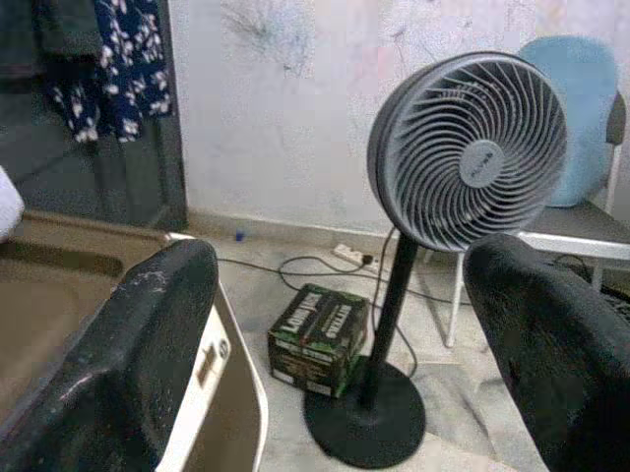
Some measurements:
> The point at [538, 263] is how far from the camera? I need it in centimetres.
7.8 centimetres
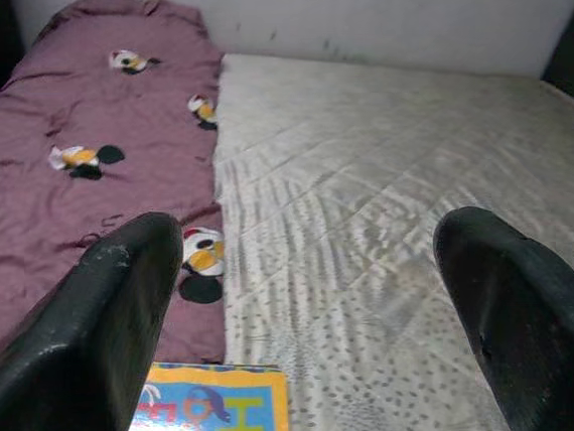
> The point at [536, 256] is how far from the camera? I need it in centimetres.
7.1 centimetres
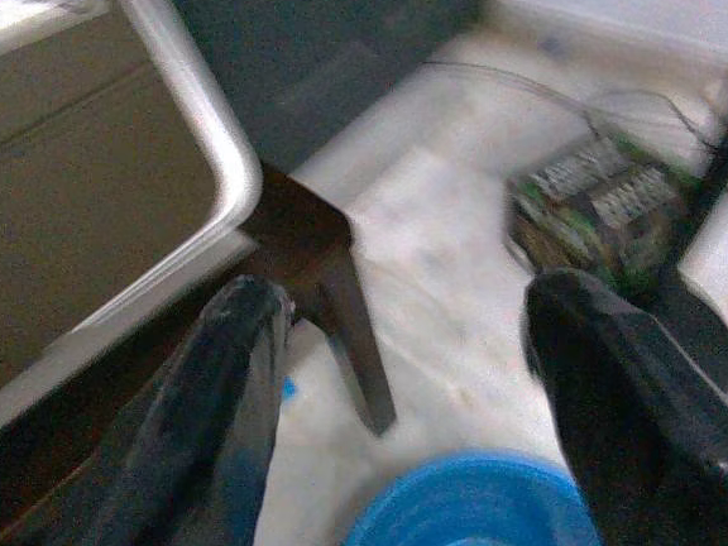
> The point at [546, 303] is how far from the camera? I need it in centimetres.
8.9 centimetres
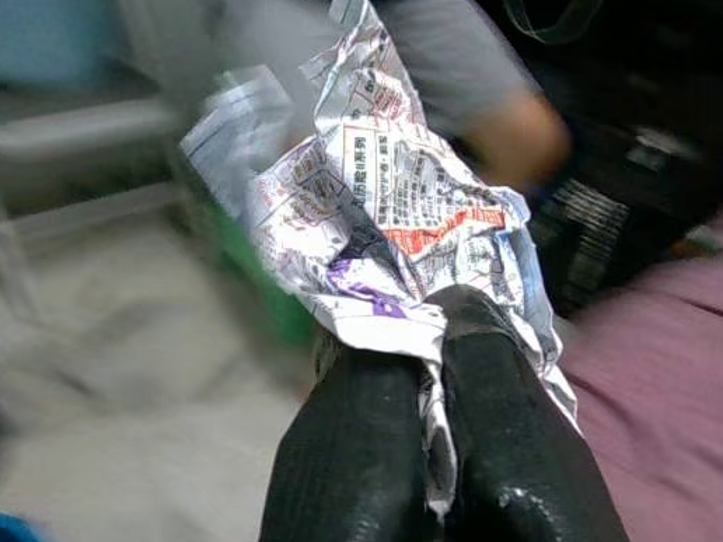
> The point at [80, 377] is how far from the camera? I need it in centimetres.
100.7 centimetres
